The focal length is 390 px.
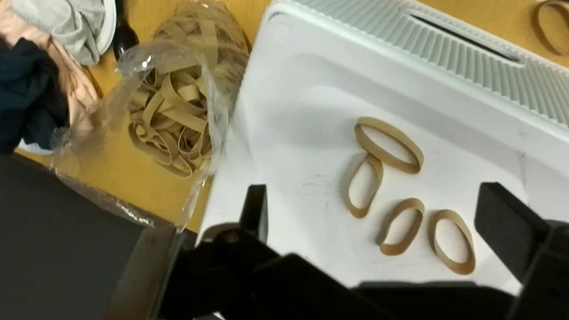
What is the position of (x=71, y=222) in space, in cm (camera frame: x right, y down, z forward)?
(-35.0, 10.3, 65.8)

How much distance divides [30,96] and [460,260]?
1.697 feet

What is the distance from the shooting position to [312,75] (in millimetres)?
274

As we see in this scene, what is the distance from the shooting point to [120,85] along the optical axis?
0.848 ft

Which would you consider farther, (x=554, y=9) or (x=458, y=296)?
(x=554, y=9)

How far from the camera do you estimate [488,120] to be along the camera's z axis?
0.786ft

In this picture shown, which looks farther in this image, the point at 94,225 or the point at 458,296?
the point at 94,225

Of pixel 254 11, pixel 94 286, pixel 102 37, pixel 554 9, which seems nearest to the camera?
pixel 554 9

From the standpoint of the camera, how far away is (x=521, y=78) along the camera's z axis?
27.6 cm

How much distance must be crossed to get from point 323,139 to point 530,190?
14.6 centimetres

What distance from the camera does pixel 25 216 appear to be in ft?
2.143

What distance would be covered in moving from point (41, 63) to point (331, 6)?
40.4cm

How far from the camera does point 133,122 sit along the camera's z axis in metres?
0.362

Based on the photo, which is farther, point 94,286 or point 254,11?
point 94,286

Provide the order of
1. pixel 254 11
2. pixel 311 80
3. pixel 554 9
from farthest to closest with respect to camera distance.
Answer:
pixel 254 11, pixel 554 9, pixel 311 80

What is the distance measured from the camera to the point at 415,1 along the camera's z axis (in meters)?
0.365

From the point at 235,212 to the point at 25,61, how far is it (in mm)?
331

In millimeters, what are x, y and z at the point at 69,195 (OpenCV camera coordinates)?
(-377, 63, 701)

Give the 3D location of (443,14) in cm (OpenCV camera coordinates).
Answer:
(15.1, -13.8, 35.8)

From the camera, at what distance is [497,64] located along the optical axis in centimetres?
28.7

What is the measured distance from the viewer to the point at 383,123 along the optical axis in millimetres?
271

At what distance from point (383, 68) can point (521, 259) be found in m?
0.162

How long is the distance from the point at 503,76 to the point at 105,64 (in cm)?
50.4
